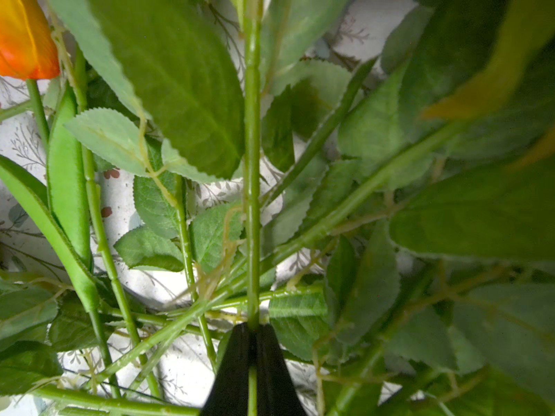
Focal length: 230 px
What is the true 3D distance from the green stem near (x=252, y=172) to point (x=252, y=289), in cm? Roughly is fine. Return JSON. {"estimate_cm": 4}
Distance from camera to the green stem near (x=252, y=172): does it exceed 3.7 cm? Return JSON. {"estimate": true}
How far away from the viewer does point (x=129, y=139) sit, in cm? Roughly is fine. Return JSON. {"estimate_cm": 9}
